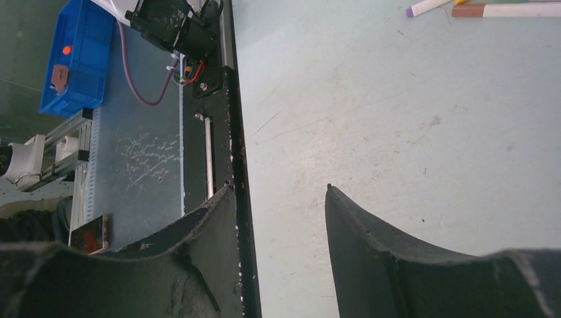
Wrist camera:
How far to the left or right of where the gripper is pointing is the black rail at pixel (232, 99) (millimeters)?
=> 86 mm left
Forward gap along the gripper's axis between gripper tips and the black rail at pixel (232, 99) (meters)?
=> ~0.314 m
